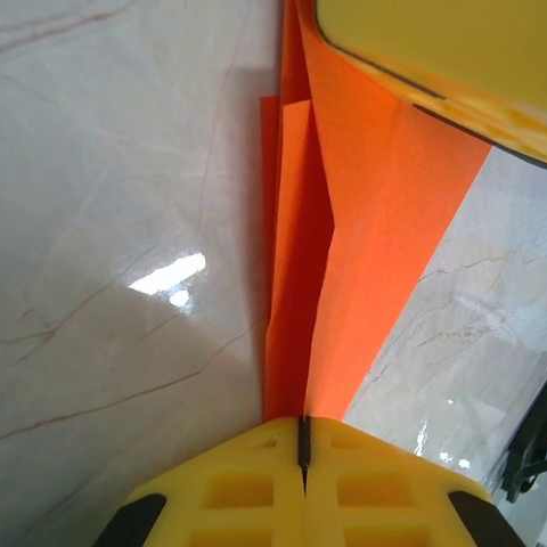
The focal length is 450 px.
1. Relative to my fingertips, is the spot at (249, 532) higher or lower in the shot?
lower
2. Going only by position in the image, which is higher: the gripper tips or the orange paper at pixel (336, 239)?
the orange paper at pixel (336, 239)
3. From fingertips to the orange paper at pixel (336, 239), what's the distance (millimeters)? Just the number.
43
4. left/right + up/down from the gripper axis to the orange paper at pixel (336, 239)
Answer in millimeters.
right by 6 and up by 41
